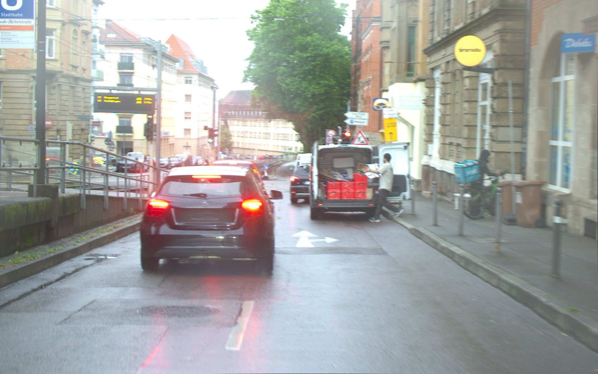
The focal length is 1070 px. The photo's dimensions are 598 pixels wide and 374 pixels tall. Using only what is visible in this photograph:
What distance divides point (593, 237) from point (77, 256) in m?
8.56

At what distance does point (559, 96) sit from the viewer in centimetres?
2200

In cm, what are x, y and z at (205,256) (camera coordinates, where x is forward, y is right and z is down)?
(1335, -115, 91)

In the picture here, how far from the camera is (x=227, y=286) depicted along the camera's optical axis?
528 inches

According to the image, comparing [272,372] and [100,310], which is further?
[100,310]

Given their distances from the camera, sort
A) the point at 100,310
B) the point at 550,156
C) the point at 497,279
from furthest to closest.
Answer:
the point at 550,156 > the point at 497,279 > the point at 100,310

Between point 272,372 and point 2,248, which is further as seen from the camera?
point 2,248

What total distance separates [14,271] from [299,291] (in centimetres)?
359

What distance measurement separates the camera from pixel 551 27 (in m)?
22.0

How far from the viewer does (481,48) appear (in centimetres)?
2627

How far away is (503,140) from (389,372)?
19053 mm

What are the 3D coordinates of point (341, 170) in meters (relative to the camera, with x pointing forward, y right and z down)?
(28.77, 1.21, -0.33)

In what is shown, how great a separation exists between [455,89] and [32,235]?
2233cm

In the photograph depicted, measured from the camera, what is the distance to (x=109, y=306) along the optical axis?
1131 cm

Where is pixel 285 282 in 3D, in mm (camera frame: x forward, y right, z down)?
(13709, -144, 1269)

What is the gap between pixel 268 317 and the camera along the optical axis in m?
10.8

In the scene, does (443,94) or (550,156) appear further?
(443,94)

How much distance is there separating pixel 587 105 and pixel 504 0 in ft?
28.8

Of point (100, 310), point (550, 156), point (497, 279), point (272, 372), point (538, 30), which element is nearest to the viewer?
point (272, 372)

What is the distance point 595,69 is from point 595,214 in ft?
8.32

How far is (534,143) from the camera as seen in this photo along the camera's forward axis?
26.0 metres

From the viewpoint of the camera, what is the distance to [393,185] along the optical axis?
26609mm

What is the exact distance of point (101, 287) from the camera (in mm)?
12896
